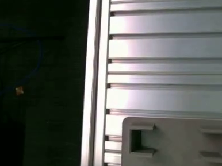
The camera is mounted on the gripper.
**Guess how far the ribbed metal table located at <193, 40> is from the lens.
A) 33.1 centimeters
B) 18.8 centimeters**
A

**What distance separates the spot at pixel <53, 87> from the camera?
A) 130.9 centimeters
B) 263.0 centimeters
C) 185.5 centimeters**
A

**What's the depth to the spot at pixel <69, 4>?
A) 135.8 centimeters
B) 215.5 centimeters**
A

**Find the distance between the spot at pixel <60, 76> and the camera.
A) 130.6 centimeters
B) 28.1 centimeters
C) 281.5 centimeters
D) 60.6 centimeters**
A

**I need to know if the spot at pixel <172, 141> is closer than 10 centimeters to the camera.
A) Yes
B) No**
B

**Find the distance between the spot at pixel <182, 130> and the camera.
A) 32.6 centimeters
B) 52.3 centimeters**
A

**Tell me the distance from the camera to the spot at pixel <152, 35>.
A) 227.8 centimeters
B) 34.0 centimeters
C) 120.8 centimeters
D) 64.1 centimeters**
B

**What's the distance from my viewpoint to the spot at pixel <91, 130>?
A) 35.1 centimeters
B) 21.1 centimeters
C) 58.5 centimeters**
A

